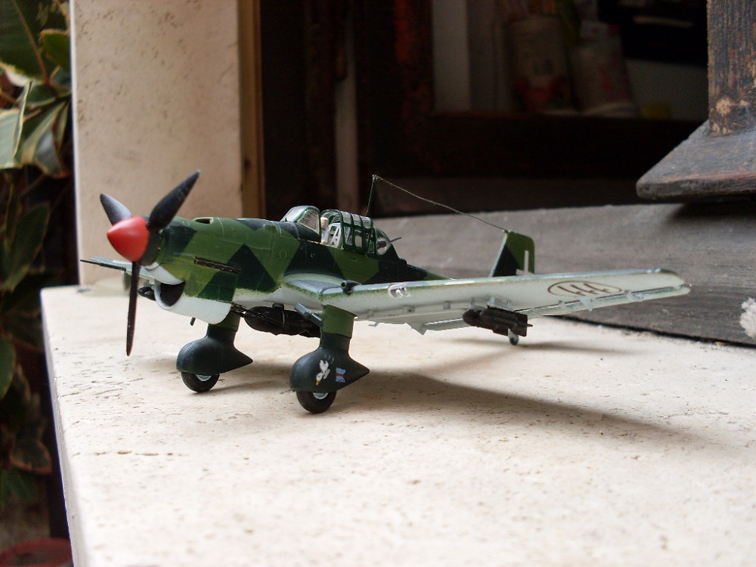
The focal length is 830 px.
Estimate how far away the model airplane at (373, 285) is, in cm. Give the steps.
Edges: (100, 195), (662, 297)
Actual size ≈ 15.0 cm
Size in pixels = √((662 - 100)² + (297 - 195)²) = 571 px
Depth = focal length · actual size / size in pixels = 830 · 15.0 / 571 = 21.8 cm
